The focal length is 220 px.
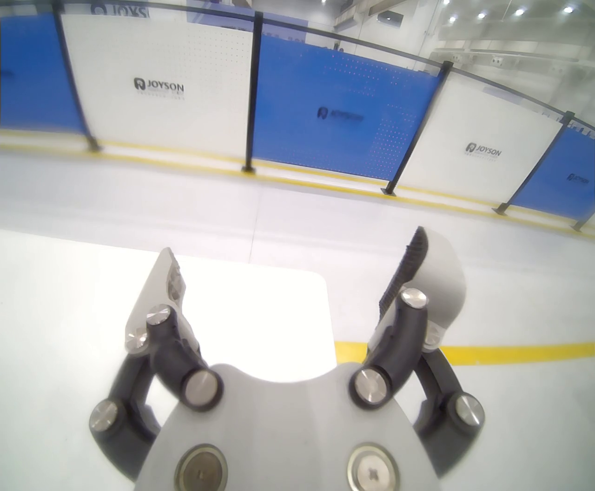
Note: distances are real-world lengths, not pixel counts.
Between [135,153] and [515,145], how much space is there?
143.92 inches

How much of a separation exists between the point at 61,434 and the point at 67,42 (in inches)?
102.92

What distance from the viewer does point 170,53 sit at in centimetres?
161.3

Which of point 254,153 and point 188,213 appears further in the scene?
point 254,153

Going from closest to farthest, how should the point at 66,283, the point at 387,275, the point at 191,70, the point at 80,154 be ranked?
the point at 66,283, the point at 387,275, the point at 191,70, the point at 80,154

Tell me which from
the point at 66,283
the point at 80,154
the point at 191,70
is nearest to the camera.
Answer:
the point at 66,283

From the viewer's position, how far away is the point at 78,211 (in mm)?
1419

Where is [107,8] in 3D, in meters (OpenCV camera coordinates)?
(-1.314, -1.636, 1.402)

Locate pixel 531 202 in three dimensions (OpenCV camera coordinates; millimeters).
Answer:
(2820, -408, 2436)

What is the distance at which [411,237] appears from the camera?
5.810ft

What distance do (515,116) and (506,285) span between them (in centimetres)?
156.0

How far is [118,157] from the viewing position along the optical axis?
6.371ft

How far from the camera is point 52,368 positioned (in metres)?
0.29

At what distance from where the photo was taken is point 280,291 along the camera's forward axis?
0.45 meters

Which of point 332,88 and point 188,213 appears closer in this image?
point 188,213

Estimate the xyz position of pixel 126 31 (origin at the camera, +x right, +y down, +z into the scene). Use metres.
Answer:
(-1.220, -1.517, 1.506)

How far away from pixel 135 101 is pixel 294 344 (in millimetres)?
2381

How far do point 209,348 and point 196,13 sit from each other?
7.041 ft

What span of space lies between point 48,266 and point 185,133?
1.96m

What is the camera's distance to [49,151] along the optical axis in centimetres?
186.9

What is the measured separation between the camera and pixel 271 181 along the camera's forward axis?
6.672 ft

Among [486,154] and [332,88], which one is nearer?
[332,88]

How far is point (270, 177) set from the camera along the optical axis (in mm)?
2065
